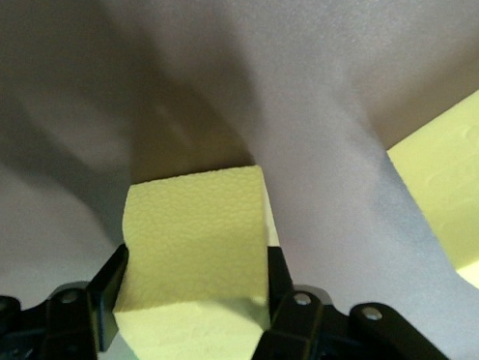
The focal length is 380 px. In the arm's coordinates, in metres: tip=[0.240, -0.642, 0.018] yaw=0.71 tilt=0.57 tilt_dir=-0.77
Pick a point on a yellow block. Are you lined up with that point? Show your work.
Yellow block: at (199, 230)
Spot straight below the gripper: (198, 224)
Gap right in the image ≈ 0.003 m
Gap up in the image ≈ 0.040 m
Image right, in the arm's axes = (cos(yaw), sin(yaw)) = (cos(0.71), sin(0.71)) = (0.758, 0.652)
Image up, in the arm's axes = (-sin(yaw), cos(yaw)) = (-0.652, 0.758)
Move = gap right × image right + gap up × image up = 0.003 × (0.758, 0.652) + 0.040 × (-0.652, 0.758) = (-0.024, 0.032) m
New position = tip + move = (0.240, -0.642) + (-0.024, 0.032) = (0.216, -0.610) m
Length of the move = √((-0.024)² + 0.032²) = 0.040 m
Lined up (within 0.02 m)? 0.040 ≥ 0.02, so no
